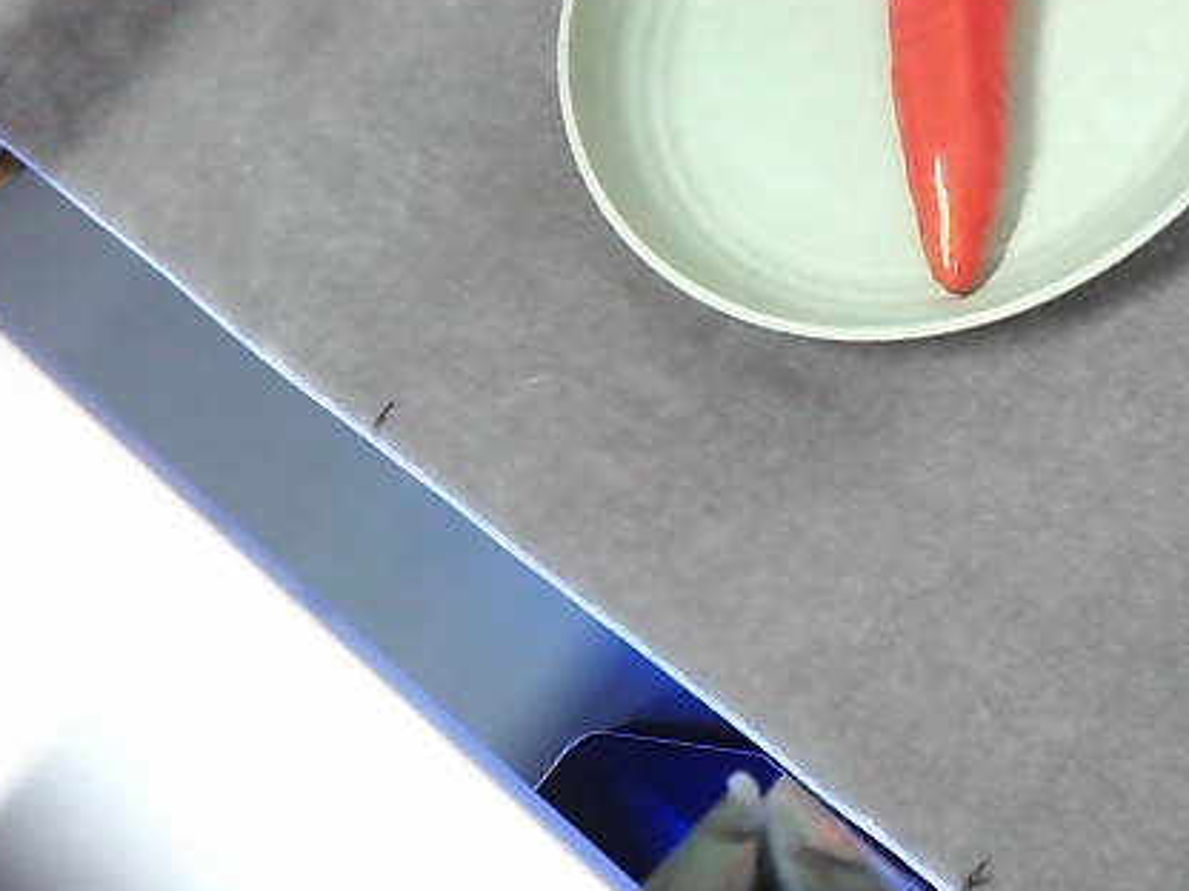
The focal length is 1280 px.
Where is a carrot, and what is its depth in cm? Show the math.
Position in the image: (947, 67)
Endpoints: (893, 92), (1004, 92)
Size in pixels = 1004 - 893 = 111 px
True size ≈ 2.9 cm
Depth = focal length * true size / size in pixels = 1280 * 2.9 / 111 = 33.4 cm
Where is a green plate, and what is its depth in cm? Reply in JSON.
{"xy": [747, 121], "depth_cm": 37.2}
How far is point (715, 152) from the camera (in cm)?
37.2
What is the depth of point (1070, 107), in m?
0.34
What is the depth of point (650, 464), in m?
0.36
